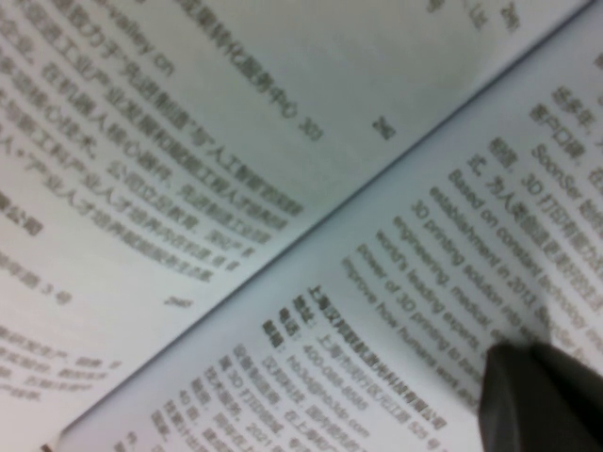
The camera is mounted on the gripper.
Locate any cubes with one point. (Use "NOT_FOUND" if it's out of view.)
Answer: NOT_FOUND
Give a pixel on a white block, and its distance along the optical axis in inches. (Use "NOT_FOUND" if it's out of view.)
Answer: NOT_FOUND
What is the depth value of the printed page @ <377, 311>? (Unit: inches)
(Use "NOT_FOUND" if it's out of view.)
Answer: 4.7 inches.
